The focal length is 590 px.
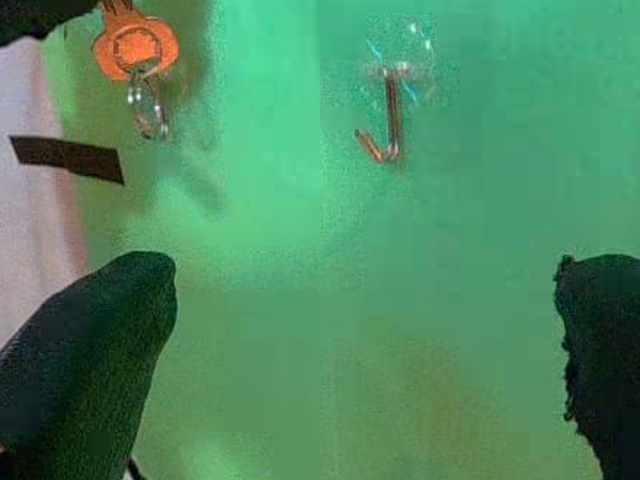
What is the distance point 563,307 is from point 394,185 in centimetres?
9.1

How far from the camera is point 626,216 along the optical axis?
5.55 inches

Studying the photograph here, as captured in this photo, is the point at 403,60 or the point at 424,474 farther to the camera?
the point at 424,474

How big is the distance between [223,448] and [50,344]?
270mm

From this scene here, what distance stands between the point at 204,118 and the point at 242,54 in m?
0.04

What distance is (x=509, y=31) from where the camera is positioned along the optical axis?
0.471 feet

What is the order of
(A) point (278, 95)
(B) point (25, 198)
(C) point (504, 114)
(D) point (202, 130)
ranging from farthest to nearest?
(B) point (25, 198) > (D) point (202, 130) > (A) point (278, 95) > (C) point (504, 114)

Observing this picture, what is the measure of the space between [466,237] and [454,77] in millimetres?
46

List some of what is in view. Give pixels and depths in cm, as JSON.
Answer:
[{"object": "small copper key", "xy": [130, 44], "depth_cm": 19.2}]

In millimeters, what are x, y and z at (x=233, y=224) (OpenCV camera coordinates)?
(-36, -6, 245)

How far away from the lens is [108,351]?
7.4 centimetres

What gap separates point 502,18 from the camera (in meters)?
0.14

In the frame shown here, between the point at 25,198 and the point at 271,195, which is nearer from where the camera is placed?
the point at 271,195

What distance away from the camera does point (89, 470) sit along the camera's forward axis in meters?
0.07

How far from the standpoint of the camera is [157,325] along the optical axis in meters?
0.10

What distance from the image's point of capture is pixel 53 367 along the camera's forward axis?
0.07 metres

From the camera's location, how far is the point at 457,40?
153 millimetres

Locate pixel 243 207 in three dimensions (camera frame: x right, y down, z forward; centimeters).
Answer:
(-3.1, -1.3, 23.7)
